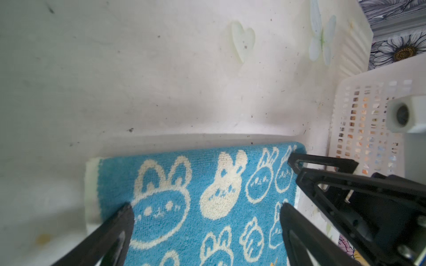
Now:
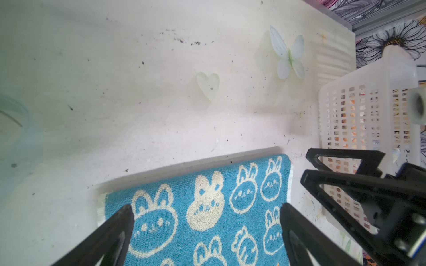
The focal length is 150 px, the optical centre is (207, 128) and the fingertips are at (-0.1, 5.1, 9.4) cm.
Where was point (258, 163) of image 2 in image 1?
[279, 148]
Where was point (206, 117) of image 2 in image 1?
[235, 82]
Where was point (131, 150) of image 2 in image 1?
[140, 103]
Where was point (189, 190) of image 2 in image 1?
[211, 169]
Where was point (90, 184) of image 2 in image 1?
[75, 141]
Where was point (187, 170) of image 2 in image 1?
[206, 144]
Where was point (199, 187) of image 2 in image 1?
[221, 166]
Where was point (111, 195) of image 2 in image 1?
[107, 162]
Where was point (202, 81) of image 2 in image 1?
[237, 33]
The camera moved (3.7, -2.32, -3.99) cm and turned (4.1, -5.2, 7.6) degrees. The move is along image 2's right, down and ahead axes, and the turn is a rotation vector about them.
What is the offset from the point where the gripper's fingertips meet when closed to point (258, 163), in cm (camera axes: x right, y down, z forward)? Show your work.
In image 1: (279, 148)
Lens distortion: small
Without the rotation = (279, 148) rotated by (-4.1, 5.2, -7.6) degrees = (300, 149)
Parallax in x = 300 − 258 = 42 px
Pixels from centre = 300 − 207 = 93 px
Depth = (focal length × move right − pixels from centre × move ahead) / parallax = (150 × 3.7 − 93 × (-3.99)) / 42 = (555 − (-371.07)) / 42 = 926.07 / 42 = 22.0 cm
Right of the camera ≈ 7.4 cm
Down from the camera ≈ 4.9 cm
Offset = (right, down, depth) − fingertips = (7.4, 4.9, 22.0) − (-0.1, 5.1, 9.4) = (7.5, -0.2, 12.6) cm
Between the fingers? no
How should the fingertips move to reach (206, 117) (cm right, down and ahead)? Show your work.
In image 1: (235, 82)
Lens distortion: small
Without the rotation = (235, 82) rotated by (-4.1, 5.2, -7.6) degrees = (243, 89)
Parallax in x = 243 − 206 = 37 px
Pixels from centre = 243 − 207 = 36 px
Depth = (focal length × move right − pixels from centre × move ahead) / parallax = (150 × 3.7 − 36 × (-3.99)) / 37 = (555 − (-143.64)) / 37 = 698.64 / 37 = 18.9 cm
Right of the camera = (x − centre x) × depth / focal length = (206 − 207) × 18.9 / 150 = -0.1 cm
Down from the camera = (y − centre y) × depth / focal length = (117 − 128) × 18.9 / 150 = -1.4 cm
Offset = (right, down, depth) − fingertips = (-0.1, -1.4, 18.9) − (-0.1, 5.1, 9.4) = (0.0, -6.5, 9.5) cm
Between the fingers? no
